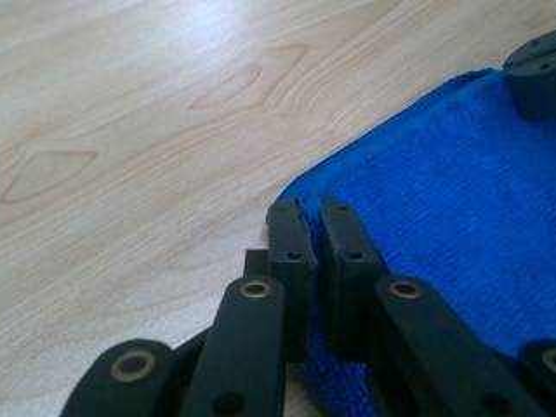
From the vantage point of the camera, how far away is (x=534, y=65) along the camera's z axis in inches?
5.47

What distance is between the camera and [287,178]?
0.13 meters

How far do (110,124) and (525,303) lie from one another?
14.0 centimetres

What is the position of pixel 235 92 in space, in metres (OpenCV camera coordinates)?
(-0.017, -0.045, 0.147)

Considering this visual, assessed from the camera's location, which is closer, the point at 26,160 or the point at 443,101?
the point at 26,160

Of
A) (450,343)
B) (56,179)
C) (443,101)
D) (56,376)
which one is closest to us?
(450,343)

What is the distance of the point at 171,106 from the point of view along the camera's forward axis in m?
0.14

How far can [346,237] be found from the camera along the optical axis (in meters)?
0.08

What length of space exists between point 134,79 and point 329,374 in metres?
0.13

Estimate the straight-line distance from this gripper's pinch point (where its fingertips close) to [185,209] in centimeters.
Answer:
3.9

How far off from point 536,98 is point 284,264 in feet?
0.40

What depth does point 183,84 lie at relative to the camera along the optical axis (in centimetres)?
14.6

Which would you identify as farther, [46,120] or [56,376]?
[46,120]

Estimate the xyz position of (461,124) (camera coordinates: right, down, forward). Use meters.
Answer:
(0.067, -0.031, 0.138)

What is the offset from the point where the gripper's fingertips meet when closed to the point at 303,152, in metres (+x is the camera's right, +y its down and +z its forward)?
(0.002, -0.028, 0.024)

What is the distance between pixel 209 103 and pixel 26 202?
70 millimetres

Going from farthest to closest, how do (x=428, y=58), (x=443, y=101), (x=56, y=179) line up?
(x=428, y=58), (x=443, y=101), (x=56, y=179)

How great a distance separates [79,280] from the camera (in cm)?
10.7

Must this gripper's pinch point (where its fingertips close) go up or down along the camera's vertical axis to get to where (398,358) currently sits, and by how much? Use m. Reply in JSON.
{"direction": "down", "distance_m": 0.016}

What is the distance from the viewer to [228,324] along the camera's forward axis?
61 millimetres

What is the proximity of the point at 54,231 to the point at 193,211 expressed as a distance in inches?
1.65

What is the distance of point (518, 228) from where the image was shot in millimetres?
113

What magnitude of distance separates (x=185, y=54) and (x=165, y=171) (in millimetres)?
57

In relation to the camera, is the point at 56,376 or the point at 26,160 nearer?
the point at 56,376

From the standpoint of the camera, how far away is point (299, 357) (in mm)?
80

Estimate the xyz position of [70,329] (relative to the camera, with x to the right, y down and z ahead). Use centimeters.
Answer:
(-5.6, 3.3, 10.0)

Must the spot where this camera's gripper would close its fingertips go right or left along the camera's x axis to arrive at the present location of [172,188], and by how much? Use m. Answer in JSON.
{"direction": "left", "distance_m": 0.042}
